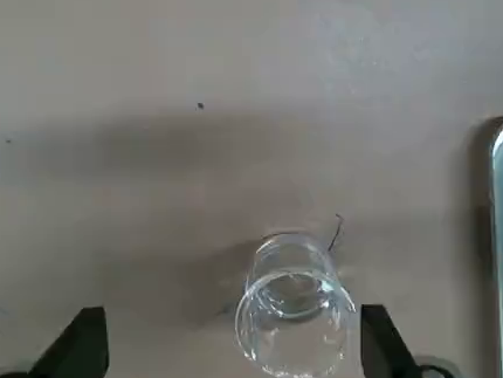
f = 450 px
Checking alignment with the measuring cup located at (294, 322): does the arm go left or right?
For the measuring cup located at (294, 322), it's right.
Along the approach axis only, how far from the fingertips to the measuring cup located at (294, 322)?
85mm from the fingertips.
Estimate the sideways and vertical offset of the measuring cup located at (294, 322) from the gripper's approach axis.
It's 26mm to the right and 48mm down in the gripper's frame.
